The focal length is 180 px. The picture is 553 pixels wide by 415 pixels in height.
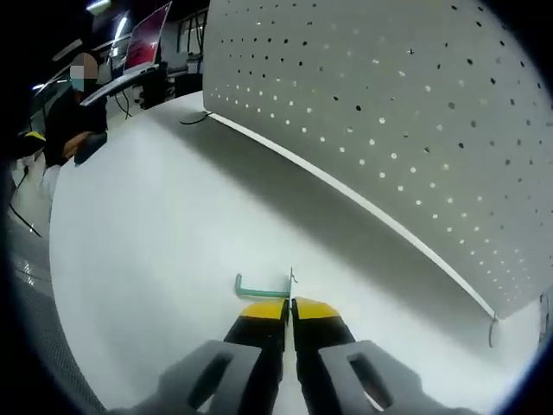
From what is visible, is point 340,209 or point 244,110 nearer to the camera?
point 340,209

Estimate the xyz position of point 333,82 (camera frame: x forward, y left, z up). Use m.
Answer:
(0.143, -0.046, 0.129)

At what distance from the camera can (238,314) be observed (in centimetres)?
11.6

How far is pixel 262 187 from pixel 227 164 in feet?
0.20

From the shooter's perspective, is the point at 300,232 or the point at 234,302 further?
the point at 300,232

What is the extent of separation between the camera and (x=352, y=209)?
0.20 metres

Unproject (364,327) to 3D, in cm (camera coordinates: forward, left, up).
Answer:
(12.1, -6.4, -9.6)

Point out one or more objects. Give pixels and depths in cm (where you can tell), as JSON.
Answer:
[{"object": "white table", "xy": [155, 225], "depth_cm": 14.6}, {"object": "red-screened laptop", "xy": [147, 43]}, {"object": "upright pegboard", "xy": [389, 112], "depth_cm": 12.9}, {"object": "green hook", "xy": [266, 293], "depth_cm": 12.9}]

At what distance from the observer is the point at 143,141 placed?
23.1cm

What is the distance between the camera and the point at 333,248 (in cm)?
16.6

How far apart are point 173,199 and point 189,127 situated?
0.18 meters

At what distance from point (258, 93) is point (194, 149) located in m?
0.12

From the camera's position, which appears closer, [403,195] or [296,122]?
[403,195]

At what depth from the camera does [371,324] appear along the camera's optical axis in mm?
122

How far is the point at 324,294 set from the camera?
137 mm

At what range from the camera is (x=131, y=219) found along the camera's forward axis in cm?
14.3

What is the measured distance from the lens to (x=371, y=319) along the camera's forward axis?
0.12 metres

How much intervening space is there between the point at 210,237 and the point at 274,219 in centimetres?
6.3
